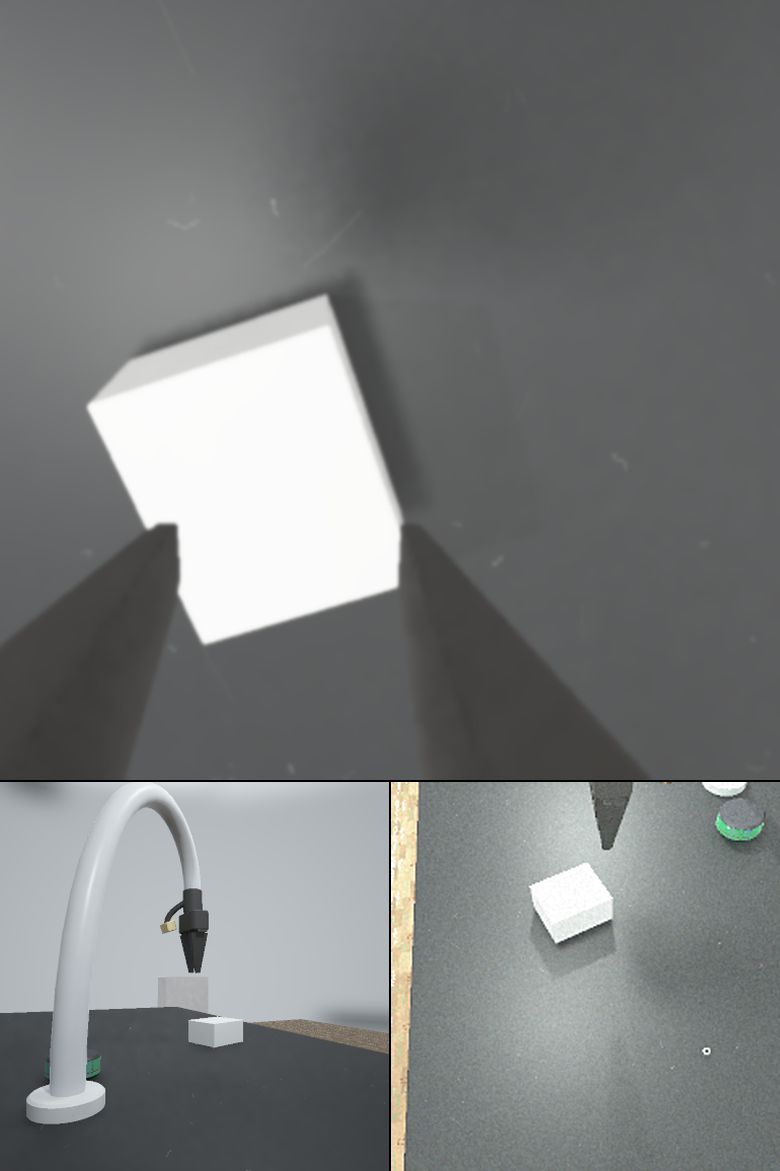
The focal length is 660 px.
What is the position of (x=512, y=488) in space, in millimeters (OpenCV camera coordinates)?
(56, 46, 311)

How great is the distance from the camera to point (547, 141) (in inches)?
10.33

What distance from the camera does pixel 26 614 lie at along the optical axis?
12.06 inches

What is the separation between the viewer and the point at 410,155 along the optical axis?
0.846ft

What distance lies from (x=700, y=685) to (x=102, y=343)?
0.347 meters

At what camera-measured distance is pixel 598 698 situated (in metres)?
0.358

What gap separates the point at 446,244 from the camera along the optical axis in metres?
0.271

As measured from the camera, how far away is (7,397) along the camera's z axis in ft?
0.888

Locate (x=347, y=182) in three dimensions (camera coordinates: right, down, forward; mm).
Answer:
(-17, -82, 258)

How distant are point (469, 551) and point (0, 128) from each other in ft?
0.883

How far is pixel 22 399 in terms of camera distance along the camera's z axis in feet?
0.892

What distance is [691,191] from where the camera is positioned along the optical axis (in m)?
0.275

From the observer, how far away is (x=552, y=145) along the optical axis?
0.863 feet

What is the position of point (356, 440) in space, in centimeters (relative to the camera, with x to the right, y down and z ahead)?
(-1.2, 1.8, 23.4)
